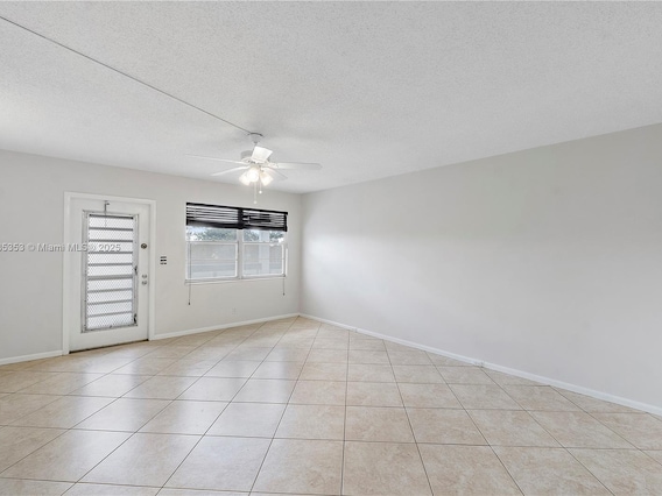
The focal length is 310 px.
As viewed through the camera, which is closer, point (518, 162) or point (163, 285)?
point (518, 162)

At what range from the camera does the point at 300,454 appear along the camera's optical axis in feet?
7.03

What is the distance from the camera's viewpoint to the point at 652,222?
257 cm

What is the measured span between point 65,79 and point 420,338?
14.5ft

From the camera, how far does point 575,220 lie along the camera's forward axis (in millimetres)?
2958

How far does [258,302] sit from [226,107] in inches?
154

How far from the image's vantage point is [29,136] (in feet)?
10.7

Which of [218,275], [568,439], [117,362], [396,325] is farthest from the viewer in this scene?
[218,275]

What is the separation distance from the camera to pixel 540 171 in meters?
3.19

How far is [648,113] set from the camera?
238cm

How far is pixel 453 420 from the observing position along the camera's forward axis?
251 centimetres

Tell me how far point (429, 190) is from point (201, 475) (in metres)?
3.82

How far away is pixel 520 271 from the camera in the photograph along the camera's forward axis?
10.9 feet

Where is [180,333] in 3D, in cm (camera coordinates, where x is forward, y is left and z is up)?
(487, 233, -134)

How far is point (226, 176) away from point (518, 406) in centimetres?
465

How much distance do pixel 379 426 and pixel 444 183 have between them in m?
2.99

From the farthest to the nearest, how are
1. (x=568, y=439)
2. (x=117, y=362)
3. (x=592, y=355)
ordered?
(x=117, y=362), (x=592, y=355), (x=568, y=439)

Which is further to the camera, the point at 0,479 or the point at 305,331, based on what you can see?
the point at 305,331

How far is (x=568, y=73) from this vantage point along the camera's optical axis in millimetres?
1914

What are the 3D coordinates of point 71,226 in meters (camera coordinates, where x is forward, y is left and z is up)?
(4.11, 3.34, 0.28)

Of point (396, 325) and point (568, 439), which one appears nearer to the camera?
point (568, 439)

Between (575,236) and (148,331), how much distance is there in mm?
5577

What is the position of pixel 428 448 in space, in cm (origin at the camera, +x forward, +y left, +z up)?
(218, -71, -145)
